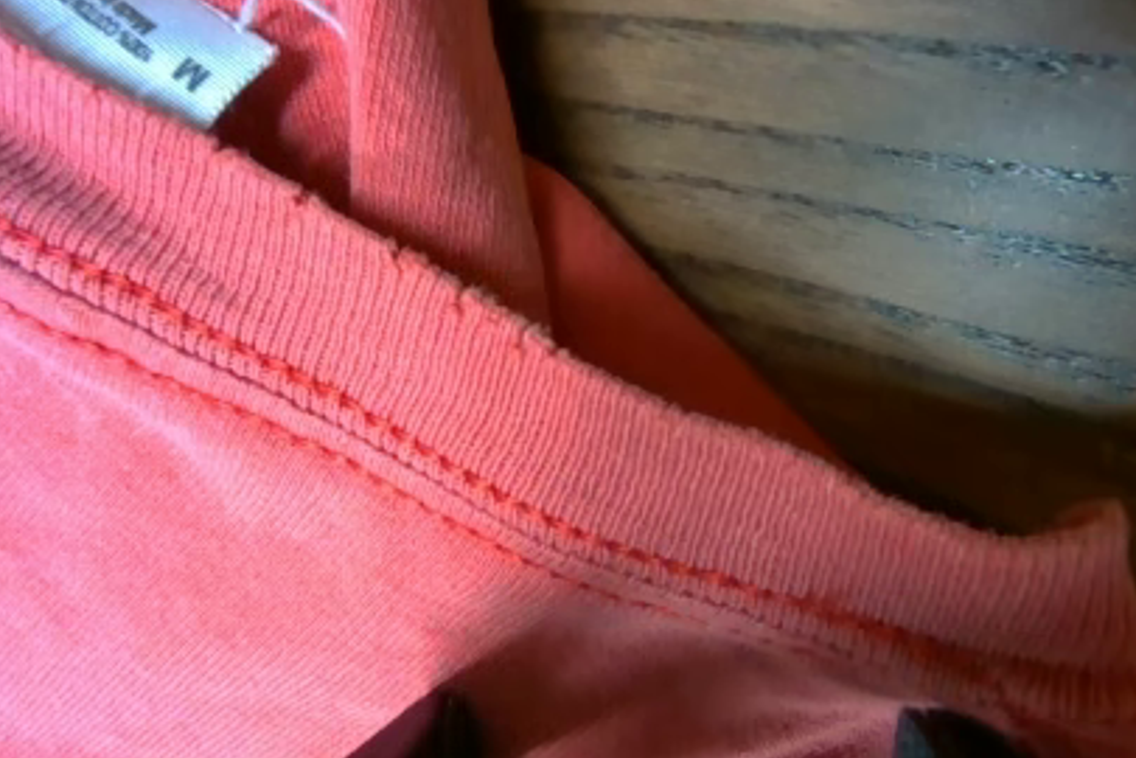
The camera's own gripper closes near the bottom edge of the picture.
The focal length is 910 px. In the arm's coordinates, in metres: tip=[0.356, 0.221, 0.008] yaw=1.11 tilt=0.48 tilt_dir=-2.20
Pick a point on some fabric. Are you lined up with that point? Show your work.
Fabric: at (287, 444)
Spot straight below the gripper: (679, 746)
Offset right in the image ≈ -0.034 m
Offset up in the image ≈ 0.033 m
Image right, in the arm's axes = (cos(yaw), sin(yaw)) = (cos(1.11), sin(1.11)) = (0.445, 0.896)
Image up, in the arm's axes = (-sin(yaw), cos(yaw)) = (-0.896, 0.445)
Move = offset right × image right + offset up × image up = -0.034 × (0.445, 0.896) + 0.033 × (-0.896, 0.445) = (-0.045, -0.016) m
Goal = tip + move = (0.356, 0.221) + (-0.045, -0.016) = (0.311, 0.205) m
Distance to move = √((-0.045)² + (-0.016)²) = 0.048 m
Lined up (within 0.02 m)? 0.048 ≥ 0.02, so no
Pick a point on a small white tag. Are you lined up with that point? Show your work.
Small white tag: at (88, 7)
Spot straight below the gripper: (679, 746)
Offset right in the image ≈ -0.057 m
Offset up in the image ≈ 0.072 m
Image right, in the arm's axes = (cos(yaw), sin(yaw)) = (cos(1.11), sin(1.11)) = (0.445, 0.896)
Image up, in the arm's axes = (-sin(yaw), cos(yaw)) = (-0.896, 0.445)
Move = offset right × image right + offset up × image up = -0.057 × (0.445, 0.896) + 0.072 × (-0.896, 0.445) = (-0.090, -0.019) m
Goal = tip + move = (0.356, 0.221) + (-0.090, -0.019) = (0.266, 0.202) m
Distance to move = √((-0.090)² + (-0.019)²) = 0.092 m
Lined up (within 0.02 m)? 0.092 ≥ 0.02, so no
